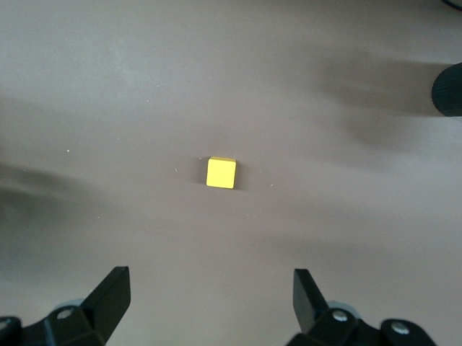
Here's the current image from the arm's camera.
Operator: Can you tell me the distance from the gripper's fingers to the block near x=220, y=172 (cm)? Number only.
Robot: 35.2
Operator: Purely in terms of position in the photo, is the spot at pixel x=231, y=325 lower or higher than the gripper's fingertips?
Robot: lower
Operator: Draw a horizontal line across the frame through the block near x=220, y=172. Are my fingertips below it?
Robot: yes
